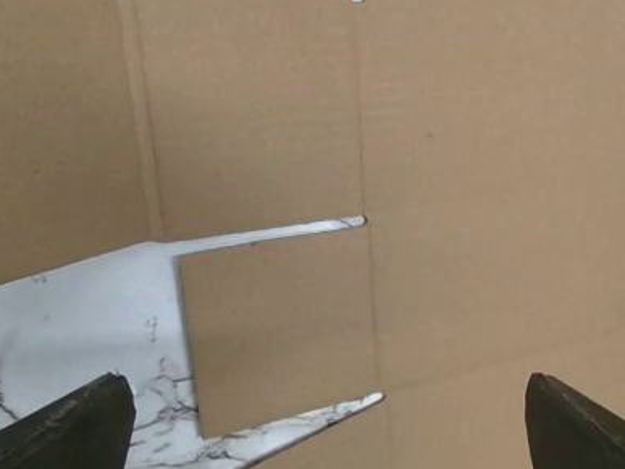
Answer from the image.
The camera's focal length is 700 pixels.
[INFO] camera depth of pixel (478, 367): 9.5 inches.
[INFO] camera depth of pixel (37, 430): 4.3 inches.
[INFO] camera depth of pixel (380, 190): 8.4 inches.
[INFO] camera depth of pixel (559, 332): 10.0 inches.
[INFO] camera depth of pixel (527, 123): 9.2 inches.
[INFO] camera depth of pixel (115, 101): 7.1 inches.
